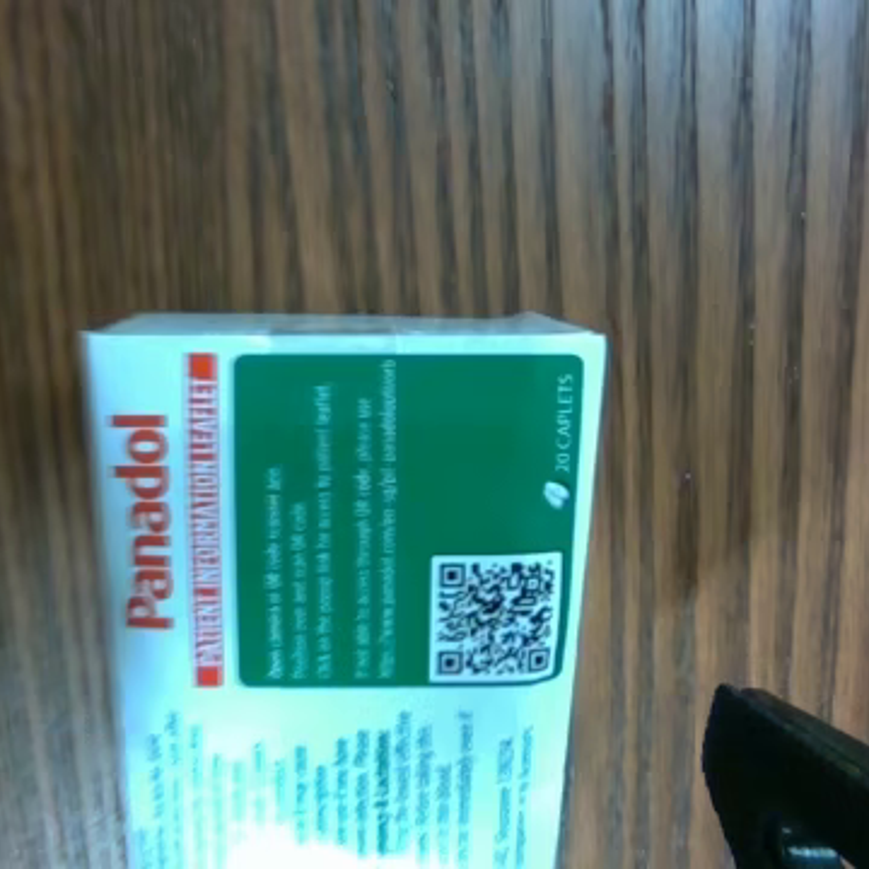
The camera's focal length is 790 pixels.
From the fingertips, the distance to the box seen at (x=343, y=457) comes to 1.4 inches.
